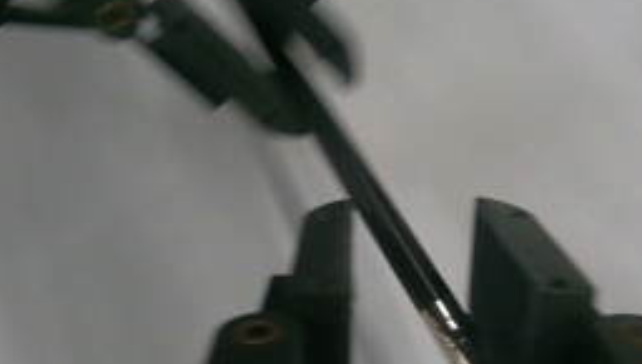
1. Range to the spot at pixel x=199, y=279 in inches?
I'd say 6.6 inches.
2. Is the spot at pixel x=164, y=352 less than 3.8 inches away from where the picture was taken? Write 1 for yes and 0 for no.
0
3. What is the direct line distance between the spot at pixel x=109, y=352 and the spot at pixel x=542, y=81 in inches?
Looks like 6.3 inches.
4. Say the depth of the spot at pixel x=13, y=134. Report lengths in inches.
7.2 inches or so.
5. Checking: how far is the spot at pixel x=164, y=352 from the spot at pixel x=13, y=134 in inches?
~3.4 inches
